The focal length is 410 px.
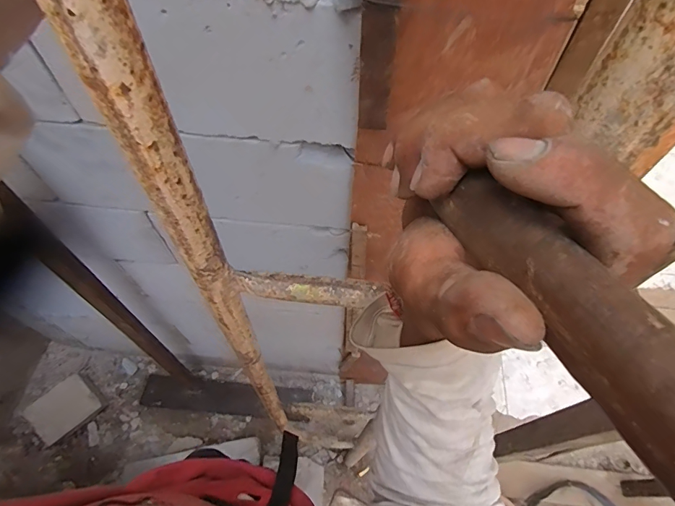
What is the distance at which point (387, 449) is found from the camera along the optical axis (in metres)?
0.313

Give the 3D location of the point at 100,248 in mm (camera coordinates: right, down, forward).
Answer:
(-518, -10, 906)

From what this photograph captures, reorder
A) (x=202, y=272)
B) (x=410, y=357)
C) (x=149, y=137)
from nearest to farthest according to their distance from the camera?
(x=149, y=137)
(x=410, y=357)
(x=202, y=272)

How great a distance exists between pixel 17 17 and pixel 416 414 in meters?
0.300

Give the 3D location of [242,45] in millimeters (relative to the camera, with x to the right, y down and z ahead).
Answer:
(-108, -236, 465)

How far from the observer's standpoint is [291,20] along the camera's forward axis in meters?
0.431

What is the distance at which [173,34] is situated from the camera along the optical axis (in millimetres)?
464

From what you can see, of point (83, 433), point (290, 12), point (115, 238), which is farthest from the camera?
point (83, 433)

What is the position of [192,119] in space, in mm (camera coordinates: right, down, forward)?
(-199, -183, 566)

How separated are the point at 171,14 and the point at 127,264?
669 mm

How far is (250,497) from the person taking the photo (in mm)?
471

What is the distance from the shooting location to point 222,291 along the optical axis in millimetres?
297

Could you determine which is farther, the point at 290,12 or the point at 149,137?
the point at 290,12

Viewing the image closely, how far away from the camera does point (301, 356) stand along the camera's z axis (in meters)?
1.396

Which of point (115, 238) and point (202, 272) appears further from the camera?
point (115, 238)

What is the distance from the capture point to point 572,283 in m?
0.100

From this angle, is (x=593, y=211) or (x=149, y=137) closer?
(x=593, y=211)

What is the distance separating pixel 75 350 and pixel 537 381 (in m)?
1.789

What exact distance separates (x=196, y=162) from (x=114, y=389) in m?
1.287

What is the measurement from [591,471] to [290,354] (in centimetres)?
112.2

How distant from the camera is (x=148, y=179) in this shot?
0.624 ft

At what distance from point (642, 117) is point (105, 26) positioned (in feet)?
0.589

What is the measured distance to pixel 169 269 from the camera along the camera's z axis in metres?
1.036
